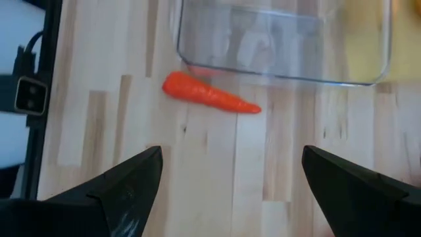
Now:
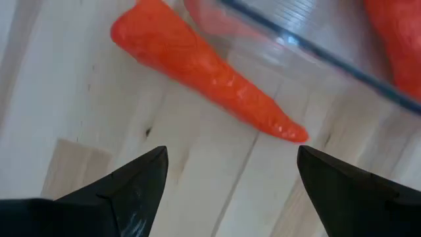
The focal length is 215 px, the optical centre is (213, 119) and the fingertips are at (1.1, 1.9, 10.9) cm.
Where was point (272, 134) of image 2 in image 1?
[243, 113]
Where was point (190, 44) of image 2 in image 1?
[191, 84]
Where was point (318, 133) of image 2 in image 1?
[266, 106]
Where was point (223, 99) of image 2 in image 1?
[213, 103]
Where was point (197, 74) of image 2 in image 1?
[198, 95]
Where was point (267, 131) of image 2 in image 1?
[240, 112]
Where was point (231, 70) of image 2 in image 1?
[213, 89]
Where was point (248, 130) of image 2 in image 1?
[232, 114]
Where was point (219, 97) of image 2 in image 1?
[211, 103]
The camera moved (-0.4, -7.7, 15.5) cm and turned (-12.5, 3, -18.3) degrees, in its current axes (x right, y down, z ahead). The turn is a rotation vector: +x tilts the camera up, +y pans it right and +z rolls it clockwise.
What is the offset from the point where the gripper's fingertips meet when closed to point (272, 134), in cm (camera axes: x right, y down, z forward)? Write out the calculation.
Match in image 1: (243, 113)
Lens distortion: small
Corrected for the turn = (243, 113) rotated by (12.5, -3, 18.3) degrees = (240, 74)
Disparity in y = 74 − 134 = -60 px
Pixels from centre = 74 − 119 = -45 px
Depth = (focal length × move down − pixels from centre × move ahead) / disparity = (215 × (-7.7) − (-45) × 15.5) / (-60) = (-1655.5 − (-697.5)) / (-60) = -958 / (-60) = 16.0 cm
Right of the camera = (x − centre x) × depth / focal length = (272 − 213) × 16.0 / 215 = 4.4 cm
Down from the camera = (y − centre y) × depth / focal length = (134 − 119) × 16.0 / 215 = 1.1 cm
Offset = (right, down, depth) − fingertips = (4.4, 1.1, 16.0) − (1.1, 1.9, 10.9) = (3.3, -0.8, 5.1) cm
Between the fingers? no
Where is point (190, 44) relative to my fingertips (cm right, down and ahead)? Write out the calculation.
Match in image 1: (191, 84)
Lens distortion: small, but the point shifts too little to triangulate reliably
Depth by eye ≈ 11.7 cm
Right of the camera = (x − centre x) × depth / focal length = (190 − 213) × 11.7 / 215 = -1.3 cm
Down from the camera = (y − centre y) × depth / focal length = (44 − 119) × 11.7 / 215 = -4.1 cm
Offset = (right, down, depth) − fingertips = (-1.3, -4.1, 11.7) − (1.1, 1.9, 10.9) = (-2.4, -6.0, 0.8) cm
Between the fingers? no
